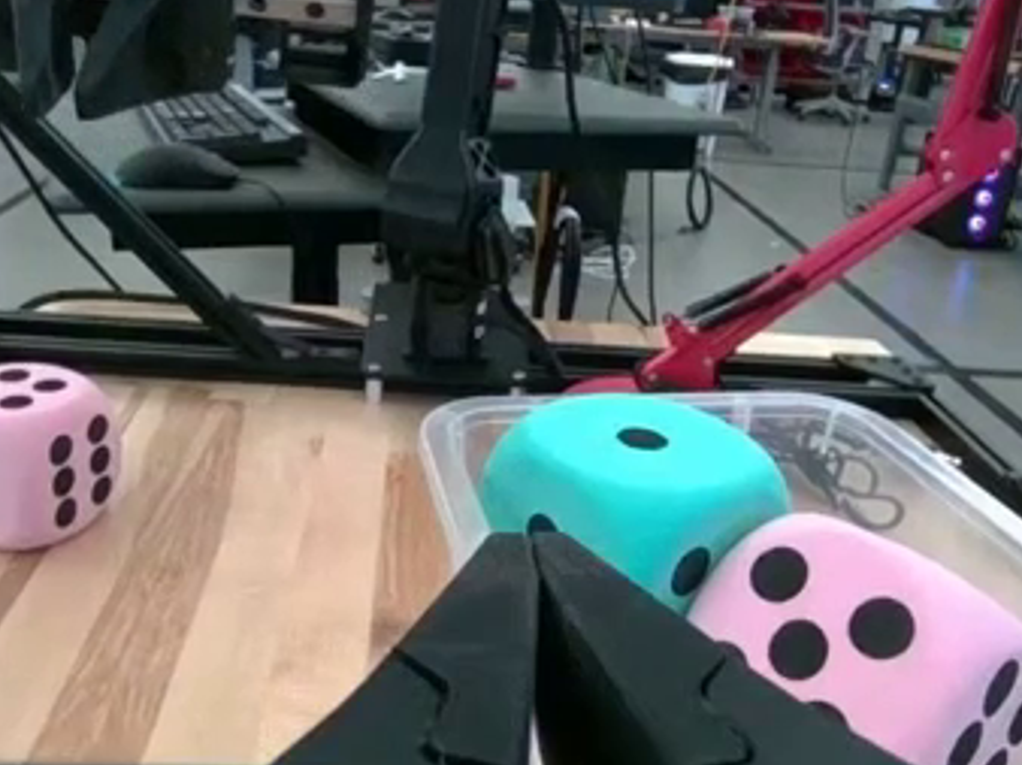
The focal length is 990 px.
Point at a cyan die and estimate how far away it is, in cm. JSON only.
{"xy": [627, 473], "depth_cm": 30.6}
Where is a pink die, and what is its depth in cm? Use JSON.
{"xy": [848, 615], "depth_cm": 26.8}
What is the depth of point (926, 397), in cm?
75.1
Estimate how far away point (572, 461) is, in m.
0.315
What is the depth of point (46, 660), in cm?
44.8
